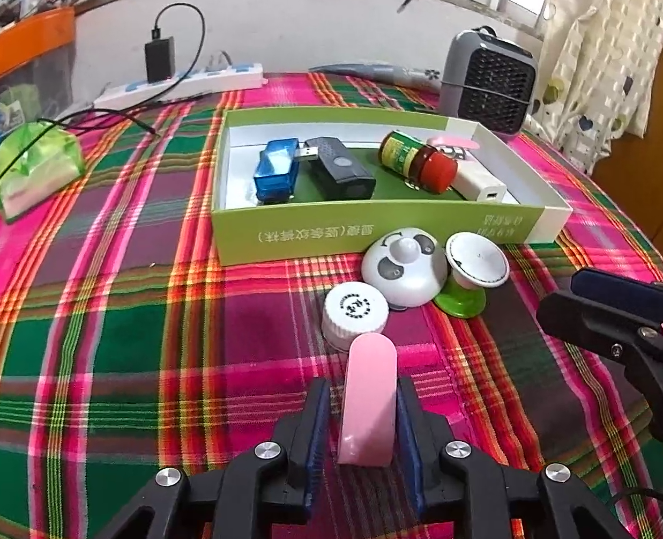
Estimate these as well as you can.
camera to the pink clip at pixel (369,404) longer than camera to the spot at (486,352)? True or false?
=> false
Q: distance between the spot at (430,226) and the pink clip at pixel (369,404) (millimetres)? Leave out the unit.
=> 110
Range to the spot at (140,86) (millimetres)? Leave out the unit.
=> 365
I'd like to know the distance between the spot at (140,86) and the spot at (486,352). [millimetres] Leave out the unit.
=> 518
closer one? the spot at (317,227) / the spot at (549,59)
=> spot at (317,227)
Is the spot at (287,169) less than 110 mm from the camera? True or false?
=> false
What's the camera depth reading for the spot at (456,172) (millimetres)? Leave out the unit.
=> 234
